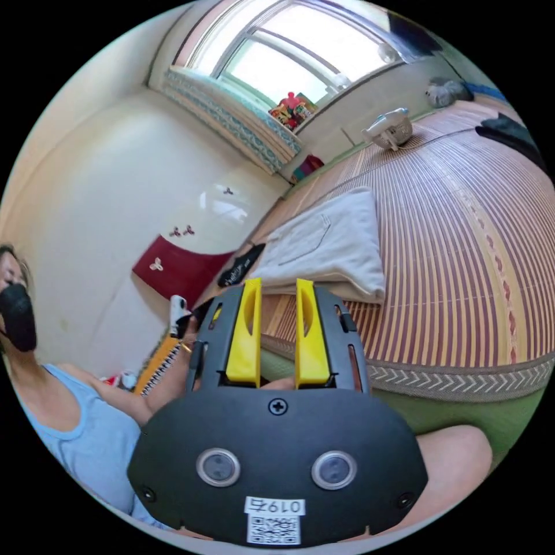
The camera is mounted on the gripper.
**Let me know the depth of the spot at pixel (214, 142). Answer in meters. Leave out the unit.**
1.778

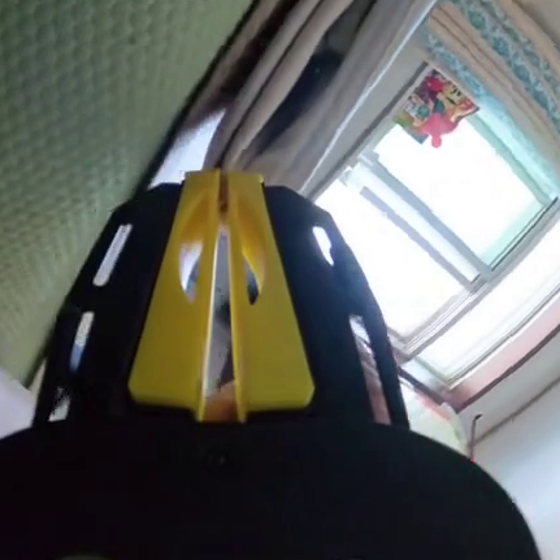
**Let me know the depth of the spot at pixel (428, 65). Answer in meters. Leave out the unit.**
2.088

